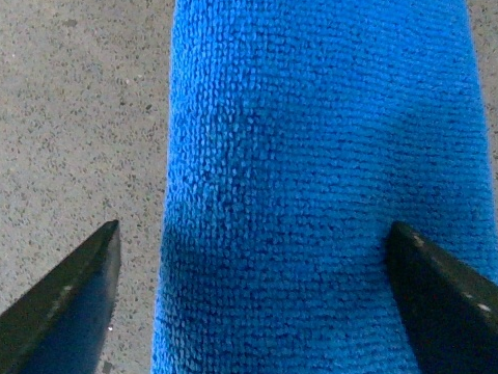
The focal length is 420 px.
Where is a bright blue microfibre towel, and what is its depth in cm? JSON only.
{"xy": [325, 145], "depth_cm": 9.7}
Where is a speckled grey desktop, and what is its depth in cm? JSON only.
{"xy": [14, 124], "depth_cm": 31.3}
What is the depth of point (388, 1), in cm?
11.0
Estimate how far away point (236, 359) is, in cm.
8.5
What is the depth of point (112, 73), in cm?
29.6
